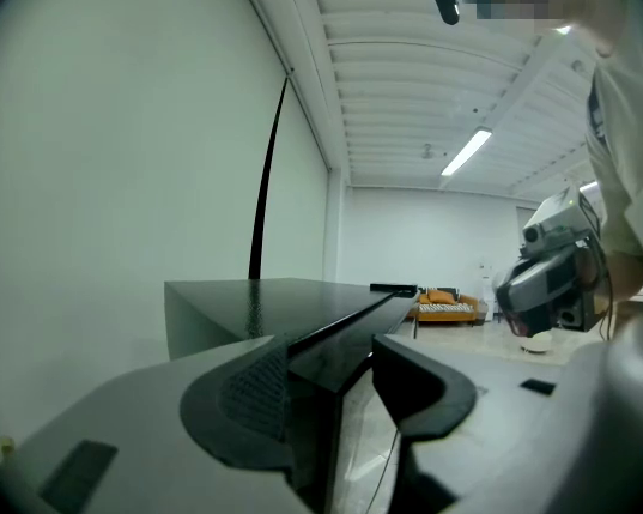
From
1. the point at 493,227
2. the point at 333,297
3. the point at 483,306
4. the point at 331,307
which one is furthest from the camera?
the point at 493,227

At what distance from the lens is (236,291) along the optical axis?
0.298m

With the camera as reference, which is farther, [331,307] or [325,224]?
[325,224]

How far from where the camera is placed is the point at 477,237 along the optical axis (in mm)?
3257

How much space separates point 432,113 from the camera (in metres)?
1.620

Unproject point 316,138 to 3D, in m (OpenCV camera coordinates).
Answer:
(-0.072, -1.504, 2.032)

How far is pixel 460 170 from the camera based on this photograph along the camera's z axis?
280.7 cm

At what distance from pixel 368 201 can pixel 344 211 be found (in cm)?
74.8

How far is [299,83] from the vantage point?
120.3cm

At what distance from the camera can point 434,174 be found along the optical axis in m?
3.152

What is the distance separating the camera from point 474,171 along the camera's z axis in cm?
270.6

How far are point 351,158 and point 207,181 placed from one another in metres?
2.993

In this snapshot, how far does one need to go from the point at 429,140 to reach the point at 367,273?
273.3 cm

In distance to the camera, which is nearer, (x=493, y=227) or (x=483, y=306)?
(x=483, y=306)

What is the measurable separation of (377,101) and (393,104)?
0.647ft

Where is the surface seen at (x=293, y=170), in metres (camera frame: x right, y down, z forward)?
(-0.244, -0.745, 1.461)

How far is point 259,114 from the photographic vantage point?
88.4 cm

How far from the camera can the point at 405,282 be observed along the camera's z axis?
11.800 ft

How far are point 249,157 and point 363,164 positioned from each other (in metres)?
2.873

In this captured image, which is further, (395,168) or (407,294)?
(395,168)

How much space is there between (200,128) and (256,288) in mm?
688

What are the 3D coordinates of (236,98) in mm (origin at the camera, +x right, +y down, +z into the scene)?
(-438, -785, 678)

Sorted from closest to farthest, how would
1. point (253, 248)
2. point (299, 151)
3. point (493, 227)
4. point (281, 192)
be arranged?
1. point (253, 248)
2. point (281, 192)
3. point (299, 151)
4. point (493, 227)
